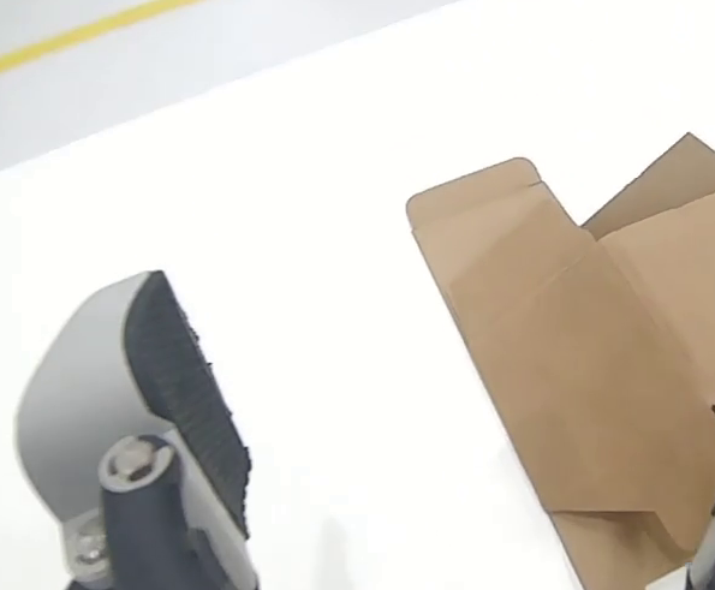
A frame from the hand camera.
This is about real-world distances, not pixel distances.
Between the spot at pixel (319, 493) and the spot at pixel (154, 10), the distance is 186.6 centimeters.
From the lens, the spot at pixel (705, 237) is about 20.7 centimeters away.
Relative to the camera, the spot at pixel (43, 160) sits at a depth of 41.9 centimeters.
